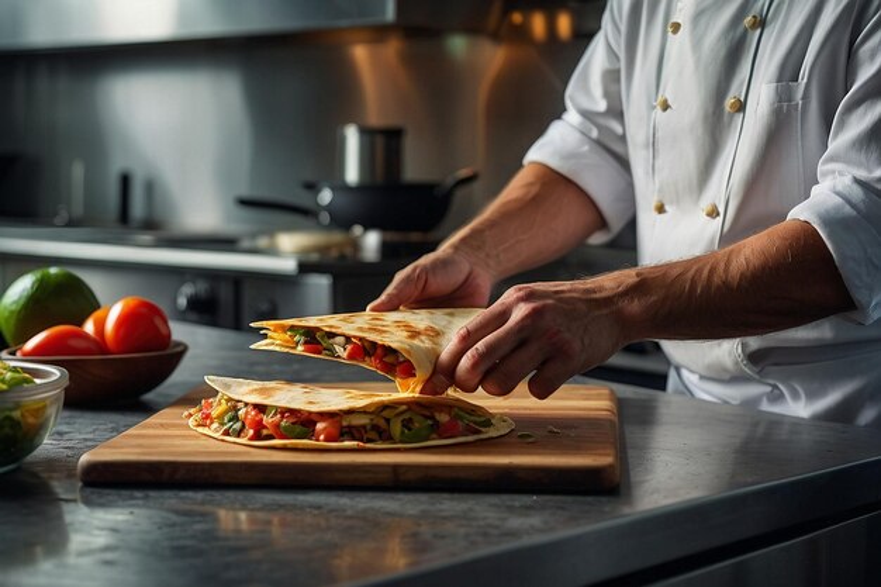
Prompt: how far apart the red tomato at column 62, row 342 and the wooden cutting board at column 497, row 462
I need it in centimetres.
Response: 45.2 centimetres

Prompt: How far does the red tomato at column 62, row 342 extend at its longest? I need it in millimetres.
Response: 70 millimetres

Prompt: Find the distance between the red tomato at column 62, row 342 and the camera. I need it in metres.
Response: 1.652 metres

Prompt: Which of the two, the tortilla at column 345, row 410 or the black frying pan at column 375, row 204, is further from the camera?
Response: the black frying pan

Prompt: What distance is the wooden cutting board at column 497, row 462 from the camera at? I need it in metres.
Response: 1.391 metres

